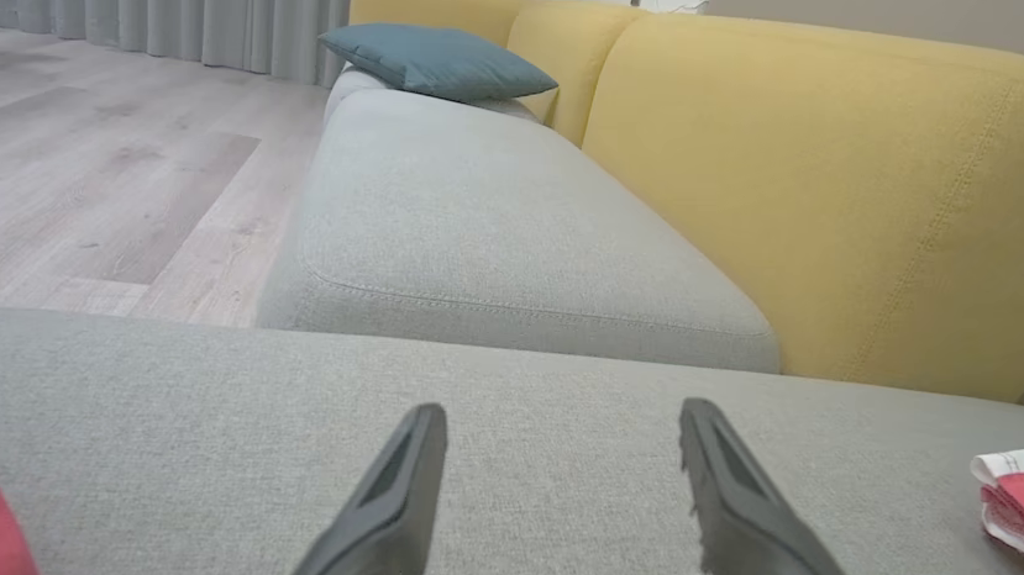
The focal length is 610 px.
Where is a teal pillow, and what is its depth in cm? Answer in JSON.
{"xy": [440, 62], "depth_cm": 148.4}
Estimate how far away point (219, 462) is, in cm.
25.5
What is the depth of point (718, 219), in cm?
92.7
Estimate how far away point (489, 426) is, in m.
0.322
